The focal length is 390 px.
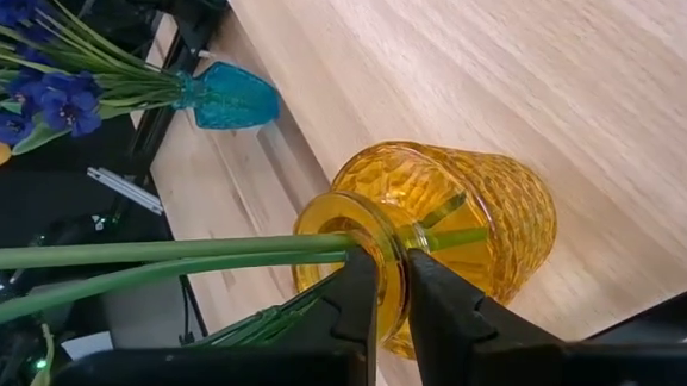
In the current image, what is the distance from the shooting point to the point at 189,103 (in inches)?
18.51

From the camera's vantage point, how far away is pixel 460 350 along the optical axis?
0.200 feet

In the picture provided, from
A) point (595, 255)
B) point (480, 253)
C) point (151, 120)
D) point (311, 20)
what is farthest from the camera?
point (151, 120)

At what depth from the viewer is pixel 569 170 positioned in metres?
0.16

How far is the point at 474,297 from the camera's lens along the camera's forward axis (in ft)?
0.24

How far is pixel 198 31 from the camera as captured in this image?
0.65 m

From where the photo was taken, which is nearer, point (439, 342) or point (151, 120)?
point (439, 342)

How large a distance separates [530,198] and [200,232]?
62.2cm

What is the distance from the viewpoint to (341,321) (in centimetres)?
6.5

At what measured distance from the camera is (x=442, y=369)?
7.1 cm

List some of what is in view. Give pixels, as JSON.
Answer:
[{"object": "ribbed yellow glass vase", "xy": [449, 224]}]

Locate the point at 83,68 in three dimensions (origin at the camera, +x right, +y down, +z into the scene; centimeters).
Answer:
(-23.6, -11.3, 35.9)

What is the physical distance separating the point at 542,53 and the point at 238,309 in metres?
0.56

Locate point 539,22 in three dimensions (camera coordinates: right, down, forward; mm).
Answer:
(90, -78, 172)

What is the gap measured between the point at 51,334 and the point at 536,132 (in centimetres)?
65.9

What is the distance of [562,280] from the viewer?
0.539 ft

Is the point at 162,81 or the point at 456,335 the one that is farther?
the point at 162,81

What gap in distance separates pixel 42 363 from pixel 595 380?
0.70 meters
